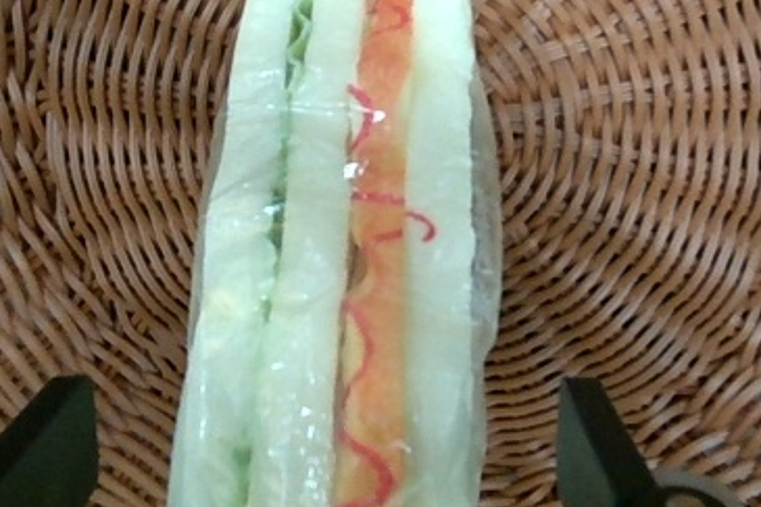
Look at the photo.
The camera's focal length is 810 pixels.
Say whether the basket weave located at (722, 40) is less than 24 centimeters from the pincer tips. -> yes
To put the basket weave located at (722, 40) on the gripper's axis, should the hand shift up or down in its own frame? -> up
